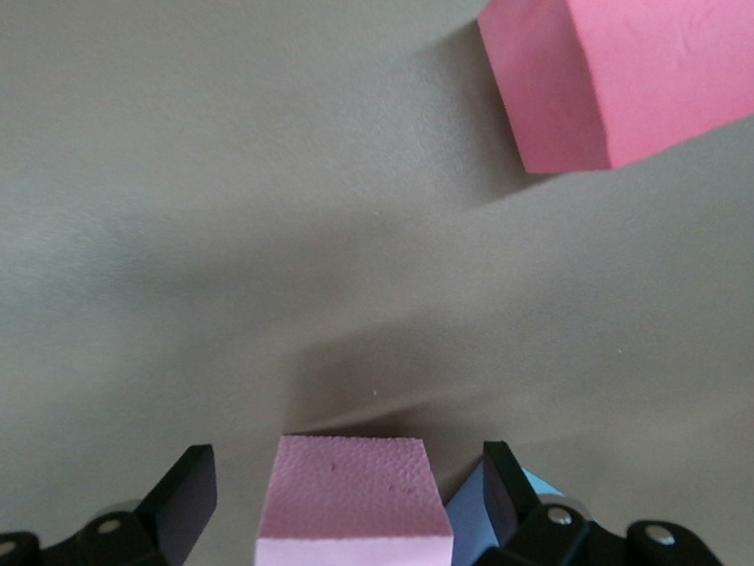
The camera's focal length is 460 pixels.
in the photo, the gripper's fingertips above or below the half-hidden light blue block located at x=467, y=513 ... above
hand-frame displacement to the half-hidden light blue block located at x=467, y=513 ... 4.7 centimeters to the right, 3.7 centimeters down, 1.8 centimeters forward
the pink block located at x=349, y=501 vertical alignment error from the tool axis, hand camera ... 1.3 centimeters down
